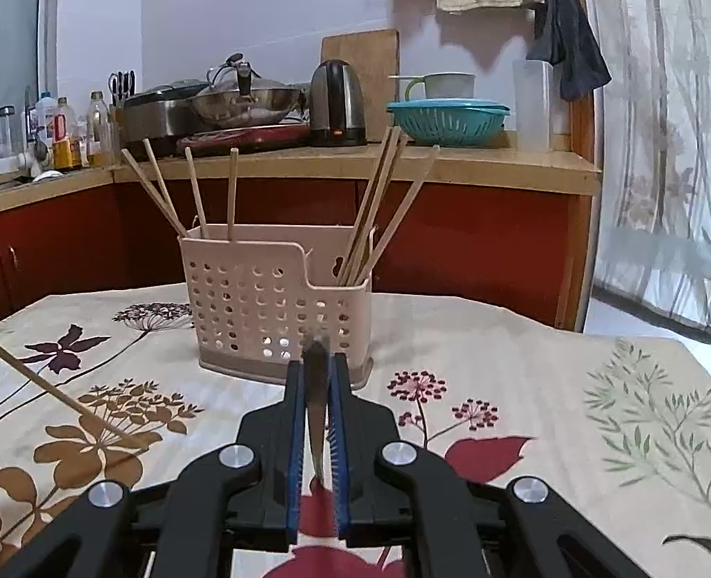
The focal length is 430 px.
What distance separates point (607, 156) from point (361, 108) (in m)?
0.832

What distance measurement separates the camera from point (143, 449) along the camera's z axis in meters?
0.306

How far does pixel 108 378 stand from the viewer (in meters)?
0.403

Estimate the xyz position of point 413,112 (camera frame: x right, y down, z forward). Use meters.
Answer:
(0.140, -0.407, 0.918)

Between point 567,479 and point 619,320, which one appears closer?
point 567,479

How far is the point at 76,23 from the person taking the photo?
117.9cm

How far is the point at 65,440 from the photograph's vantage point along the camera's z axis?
0.984 ft

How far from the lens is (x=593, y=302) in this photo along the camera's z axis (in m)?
1.327

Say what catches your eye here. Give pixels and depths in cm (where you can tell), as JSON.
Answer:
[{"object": "pink perforated utensil holder", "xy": [270, 300], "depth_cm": 37.8}, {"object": "curtained glass door", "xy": [691, 113]}]

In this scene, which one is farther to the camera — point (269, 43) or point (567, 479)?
point (269, 43)

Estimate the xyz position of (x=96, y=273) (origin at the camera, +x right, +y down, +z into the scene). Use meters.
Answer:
(-0.696, -0.036, 0.989)

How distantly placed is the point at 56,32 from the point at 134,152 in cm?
74.9

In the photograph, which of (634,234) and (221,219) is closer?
(221,219)

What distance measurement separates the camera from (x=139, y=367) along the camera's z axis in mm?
429

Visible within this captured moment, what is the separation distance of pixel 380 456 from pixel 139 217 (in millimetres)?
1106

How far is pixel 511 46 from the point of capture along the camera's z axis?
979 millimetres

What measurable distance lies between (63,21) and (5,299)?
1.202 metres

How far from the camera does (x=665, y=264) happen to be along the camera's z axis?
118.3 cm
